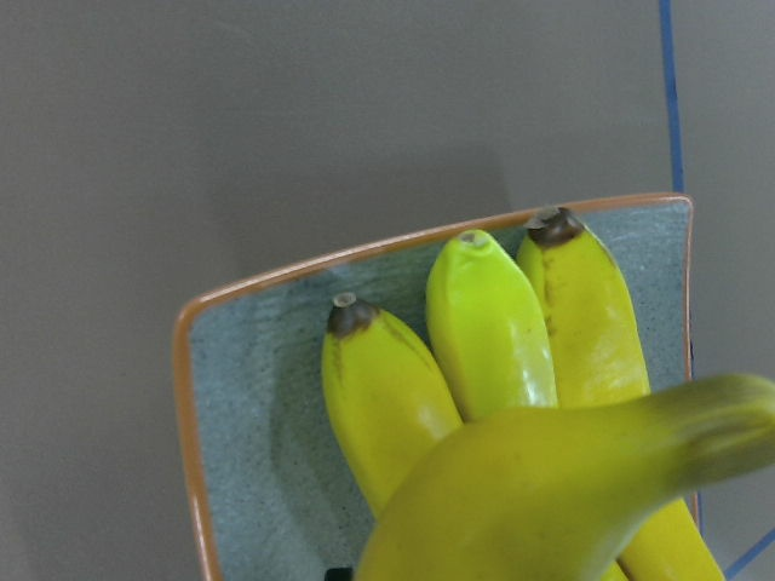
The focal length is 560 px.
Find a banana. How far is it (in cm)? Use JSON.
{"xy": [391, 408], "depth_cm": 15.1}
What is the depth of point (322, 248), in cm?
21.9
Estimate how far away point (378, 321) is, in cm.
15.5
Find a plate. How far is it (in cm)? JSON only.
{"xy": [279, 507], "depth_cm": 16.5}
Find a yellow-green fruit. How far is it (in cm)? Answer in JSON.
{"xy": [482, 309], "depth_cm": 15.9}
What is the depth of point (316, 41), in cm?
21.0
